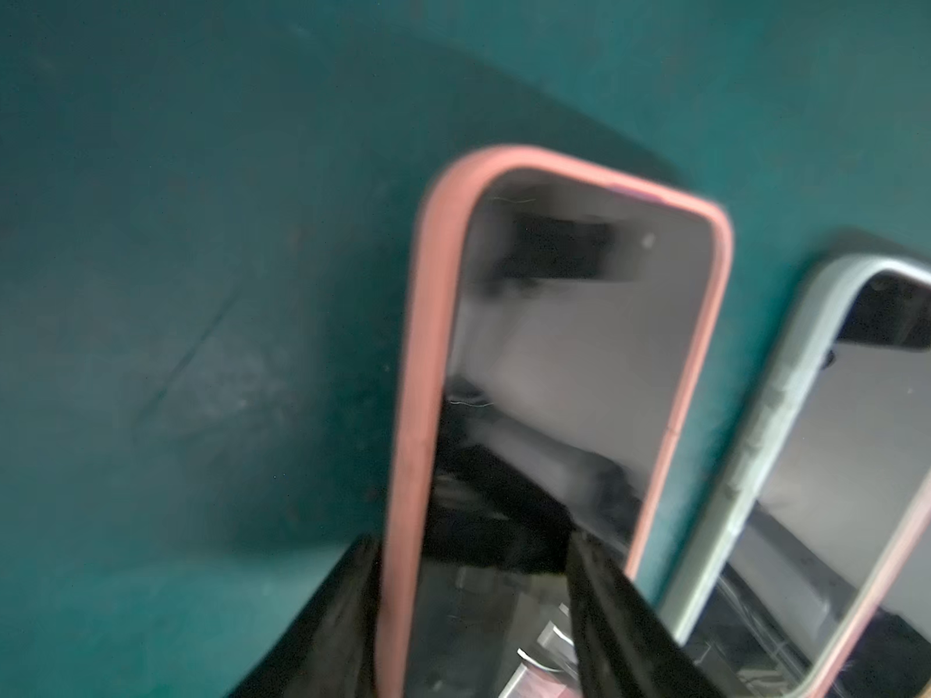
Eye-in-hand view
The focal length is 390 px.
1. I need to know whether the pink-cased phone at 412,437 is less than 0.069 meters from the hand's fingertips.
Yep
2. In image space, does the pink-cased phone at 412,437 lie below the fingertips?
Nope
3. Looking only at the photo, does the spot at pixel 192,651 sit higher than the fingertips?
Nope
